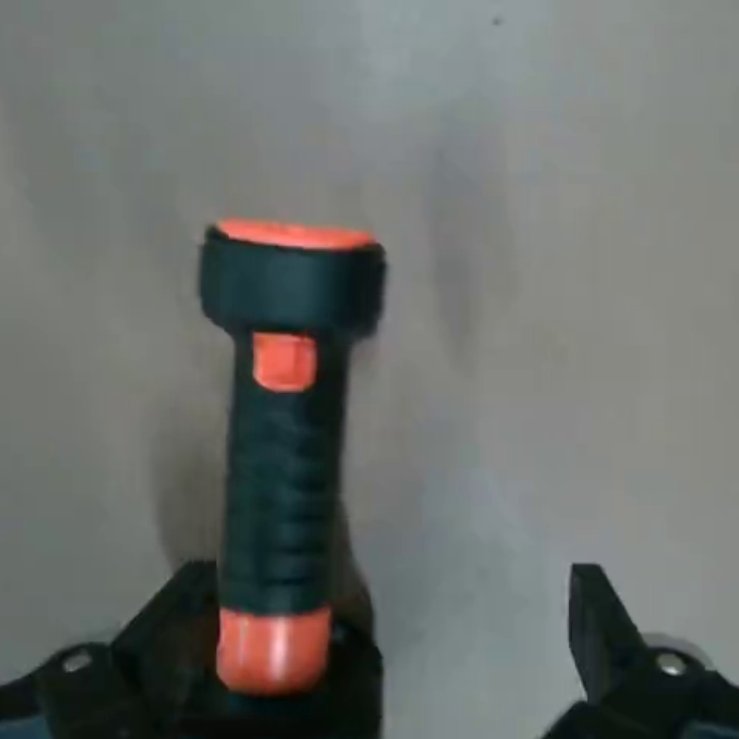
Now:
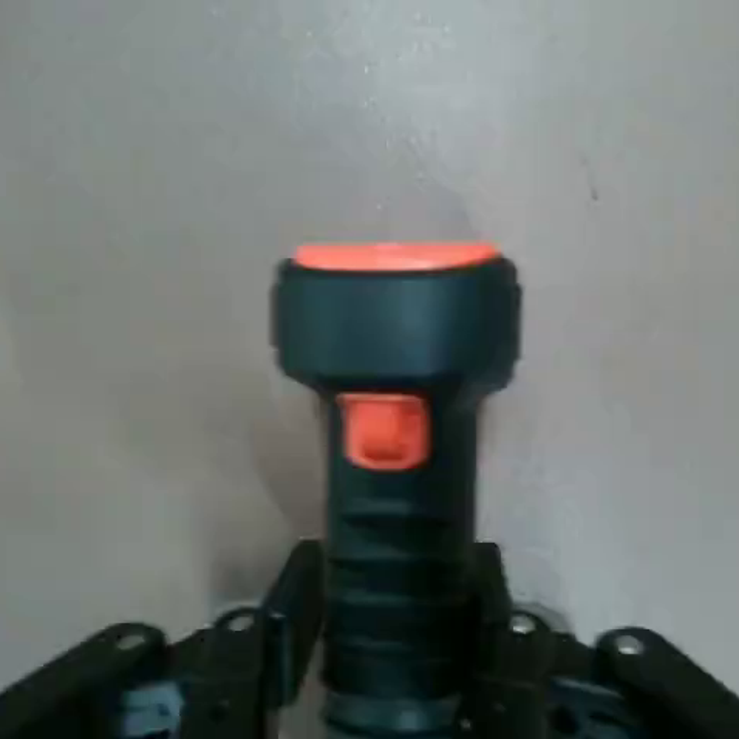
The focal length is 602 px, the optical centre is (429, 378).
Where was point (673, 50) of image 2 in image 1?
[526, 79]
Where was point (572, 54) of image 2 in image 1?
[442, 74]
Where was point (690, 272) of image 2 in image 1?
[528, 264]
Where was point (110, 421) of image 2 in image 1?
[35, 340]
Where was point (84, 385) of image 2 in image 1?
[14, 308]
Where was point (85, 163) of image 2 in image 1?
[25, 120]
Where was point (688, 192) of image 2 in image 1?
[531, 197]
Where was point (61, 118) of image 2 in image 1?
[5, 80]
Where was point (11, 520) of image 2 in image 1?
out of view
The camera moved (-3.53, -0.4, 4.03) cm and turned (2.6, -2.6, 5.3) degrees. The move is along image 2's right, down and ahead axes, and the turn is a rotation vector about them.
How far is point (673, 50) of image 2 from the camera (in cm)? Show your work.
Match in image 1: (526, 79)
Lens distortion: small
Corrected for the turn = (526, 79) rotated by (-2.6, 2.6, -5.3) degrees = (525, 102)
Shift in x = 525 − 673 = -148 px
Pixels from centre = 525 − 429 = 96 px
Depth = (focal length × move right − pixels from centre × move ahead) ÷ shift = (602 × (-3.53) − 96 × 4.03) ÷ (-148) = (-2125.06 − 386.88) ÷ (-148) = -2511.94 ÷ (-148) = 17.0 cm
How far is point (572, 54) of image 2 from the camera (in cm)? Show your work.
Match in image 1: (442, 74)
Lens distortion: small
Corrected for the turn = (442, 74) rotated by (-2.6, 2.6, -5.3) degrees = (442, 106)
Shift in x = 442 − 572 = -130 px
Pixels from centre = 442 − 429 = 13 px
Depth = (focal length × move right − pixels from centre × move ahead) ÷ shift = (602 × (-3.53) − 13 × 4.03) ÷ (-130) = (-2125.06 − 52.39) ÷ (-130) = -2177.45 ÷ (-130) = 16.7 cm
